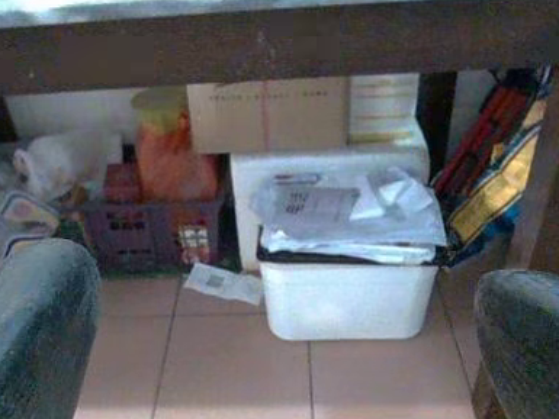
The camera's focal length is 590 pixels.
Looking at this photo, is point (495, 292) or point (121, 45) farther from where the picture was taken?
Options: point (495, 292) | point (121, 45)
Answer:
point (121, 45)
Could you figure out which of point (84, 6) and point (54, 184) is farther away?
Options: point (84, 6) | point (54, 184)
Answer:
point (54, 184)
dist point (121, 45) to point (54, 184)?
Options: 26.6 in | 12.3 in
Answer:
26.6 in
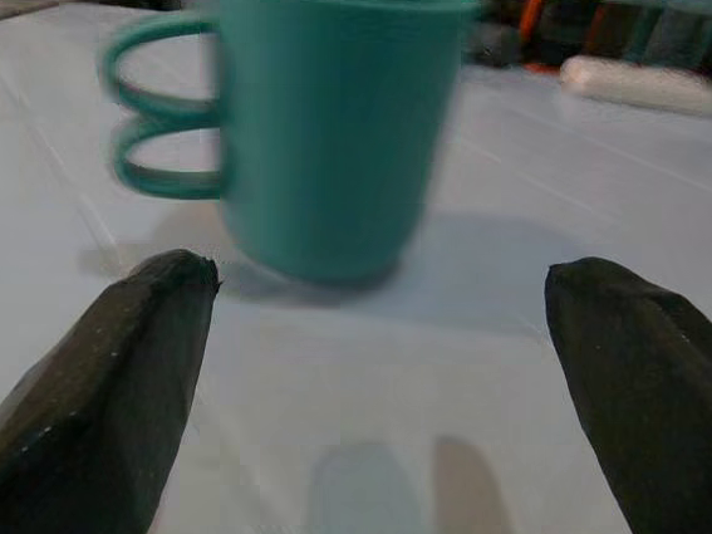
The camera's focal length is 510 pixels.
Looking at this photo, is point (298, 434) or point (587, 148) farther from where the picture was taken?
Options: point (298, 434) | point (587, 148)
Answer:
point (587, 148)
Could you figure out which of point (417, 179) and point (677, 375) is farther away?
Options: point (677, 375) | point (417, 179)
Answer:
point (417, 179)
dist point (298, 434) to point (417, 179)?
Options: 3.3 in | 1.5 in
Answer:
3.3 in
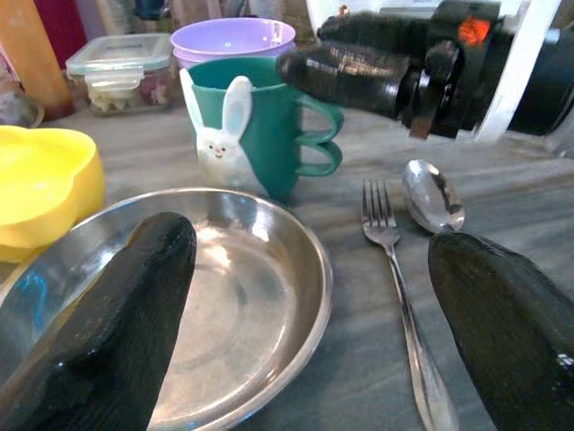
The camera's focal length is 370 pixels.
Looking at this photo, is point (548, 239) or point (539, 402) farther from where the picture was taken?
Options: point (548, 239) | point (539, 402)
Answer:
point (548, 239)
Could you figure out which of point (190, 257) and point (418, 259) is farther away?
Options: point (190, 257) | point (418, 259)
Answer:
point (418, 259)
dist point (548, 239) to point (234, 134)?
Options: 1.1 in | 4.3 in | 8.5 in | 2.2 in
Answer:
8.5 in
